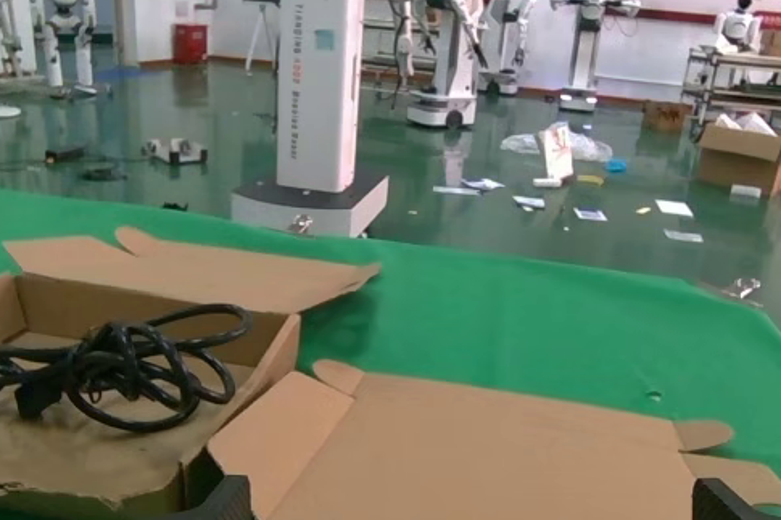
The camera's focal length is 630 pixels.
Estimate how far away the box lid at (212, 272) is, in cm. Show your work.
Physical size ≈ 31.5 cm
Endpoints: (10, 242), (348, 292)
Apparent size = √((348 − 10)² + (292 − 242)²) = 342 px
Depth = focal length × physical size ÷ apparent size = 630 × 31.5 ÷ 342 = 58.0 cm
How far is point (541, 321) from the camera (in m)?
0.632
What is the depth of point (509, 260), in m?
0.782
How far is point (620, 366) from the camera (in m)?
0.563
